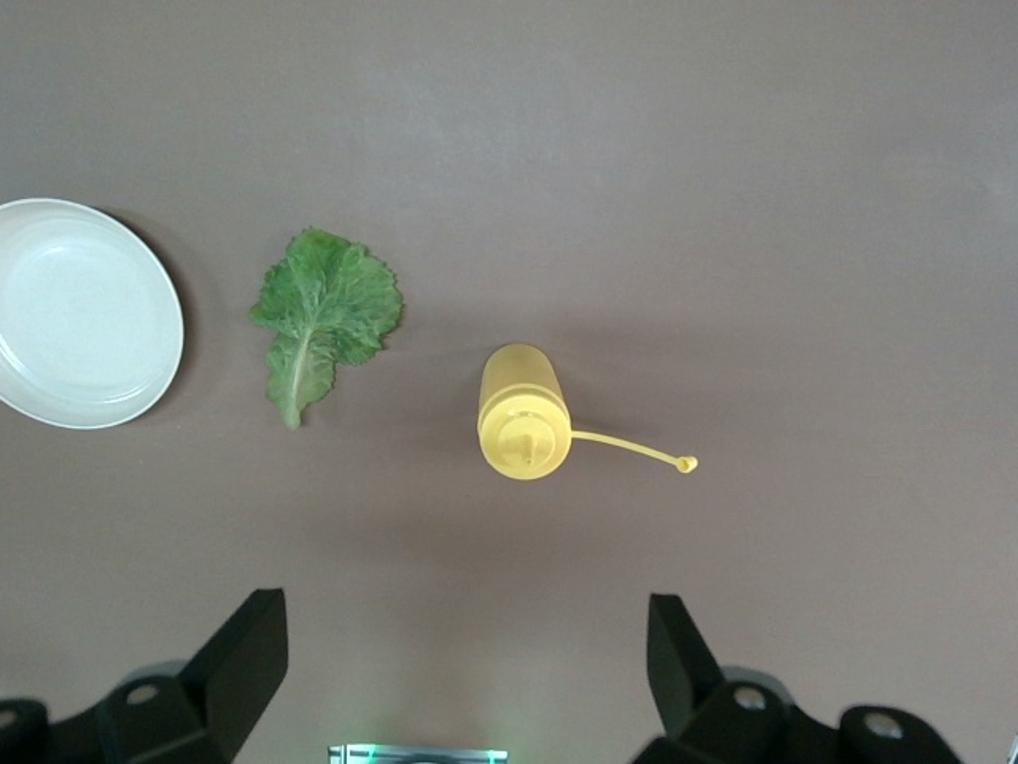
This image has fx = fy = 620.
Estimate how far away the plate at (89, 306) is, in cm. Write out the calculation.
True size ≈ 19.4 cm
Edge pixels: (92, 209), (92, 427)
Size in pixels = 427 - 209 = 218 px
Distance = focal length * true size / size in pixels = 620 * 19.4 / 218 = 55.2 cm
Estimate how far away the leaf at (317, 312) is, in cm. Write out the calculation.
True size ≈ 13.5 cm
Edge pixels: (268, 358), (376, 257)
Size in pixels = sqrt((376 - 268)^2 + (358 - 257)^2) = 148 px
Distance = focal length * true size / size in pixels = 620 * 13.5 / 148 = 56.6 cm
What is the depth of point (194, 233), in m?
0.534
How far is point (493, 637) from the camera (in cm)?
64.5
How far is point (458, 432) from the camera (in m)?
0.586
